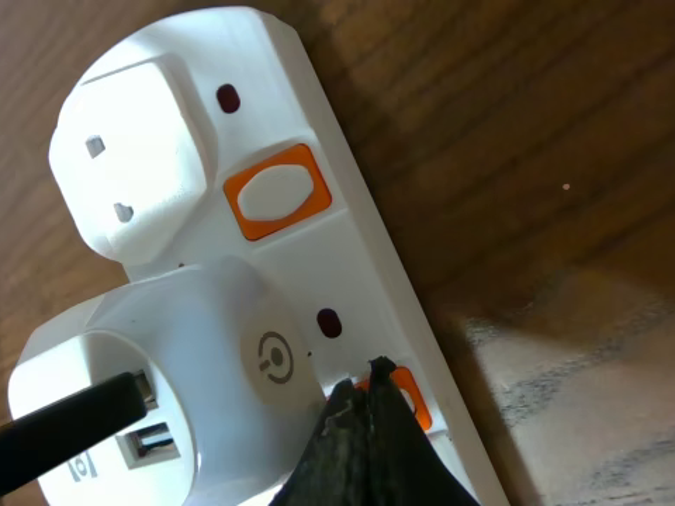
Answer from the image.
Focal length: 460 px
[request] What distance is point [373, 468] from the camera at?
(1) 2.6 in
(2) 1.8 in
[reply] 1
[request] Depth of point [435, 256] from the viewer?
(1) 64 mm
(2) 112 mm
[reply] 2
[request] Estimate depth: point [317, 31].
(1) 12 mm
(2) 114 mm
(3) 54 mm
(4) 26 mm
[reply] 2
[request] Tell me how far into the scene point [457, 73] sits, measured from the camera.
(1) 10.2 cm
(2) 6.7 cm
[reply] 1
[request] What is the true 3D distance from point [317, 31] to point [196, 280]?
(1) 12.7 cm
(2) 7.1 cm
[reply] 2
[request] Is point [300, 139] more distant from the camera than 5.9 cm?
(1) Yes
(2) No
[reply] 1
